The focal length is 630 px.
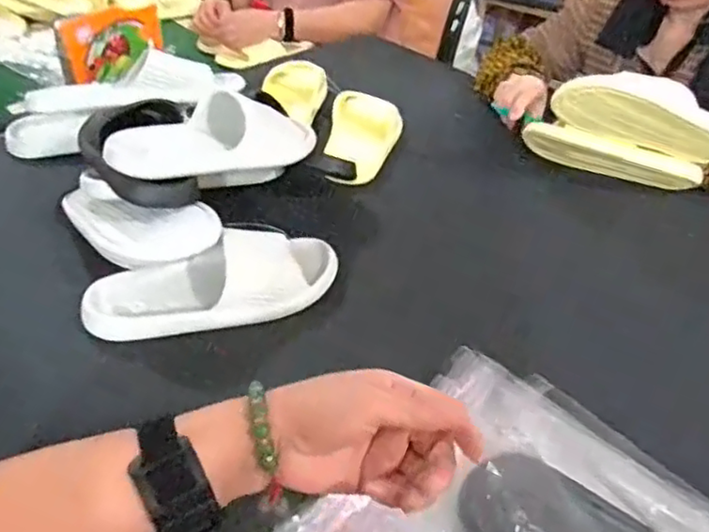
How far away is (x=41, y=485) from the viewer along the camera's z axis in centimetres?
31.9

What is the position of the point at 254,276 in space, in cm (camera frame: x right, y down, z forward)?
(-10.2, 1.1, 63.5)

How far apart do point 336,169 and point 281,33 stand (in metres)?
0.727

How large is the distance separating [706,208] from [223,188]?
73.1 cm

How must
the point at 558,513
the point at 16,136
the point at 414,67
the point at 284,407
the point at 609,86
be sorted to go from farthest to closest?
the point at 414,67, the point at 16,136, the point at 609,86, the point at 558,513, the point at 284,407

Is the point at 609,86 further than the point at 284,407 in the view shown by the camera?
Yes

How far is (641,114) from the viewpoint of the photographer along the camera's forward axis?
780 mm

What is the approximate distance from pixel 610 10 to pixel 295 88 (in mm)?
585

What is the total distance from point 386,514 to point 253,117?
1.442ft

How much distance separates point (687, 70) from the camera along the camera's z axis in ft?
3.408

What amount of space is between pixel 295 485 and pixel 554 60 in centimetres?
104.7

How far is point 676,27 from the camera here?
1023mm

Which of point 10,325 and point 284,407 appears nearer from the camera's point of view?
point 284,407

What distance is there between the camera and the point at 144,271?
0.643 m

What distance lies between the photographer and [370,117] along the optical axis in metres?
0.941

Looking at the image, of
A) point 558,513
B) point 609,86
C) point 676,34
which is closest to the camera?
point 558,513

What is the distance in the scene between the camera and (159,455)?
13.70 inches

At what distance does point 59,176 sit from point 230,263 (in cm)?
40.1

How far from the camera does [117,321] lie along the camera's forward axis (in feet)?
2.001

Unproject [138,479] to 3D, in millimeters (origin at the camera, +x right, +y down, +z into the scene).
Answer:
(-119, 118, 342)

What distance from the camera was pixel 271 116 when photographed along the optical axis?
28.38 inches

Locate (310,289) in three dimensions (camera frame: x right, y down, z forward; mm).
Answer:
(-47, 25, 665)

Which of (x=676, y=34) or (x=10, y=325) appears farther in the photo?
(x=676, y=34)
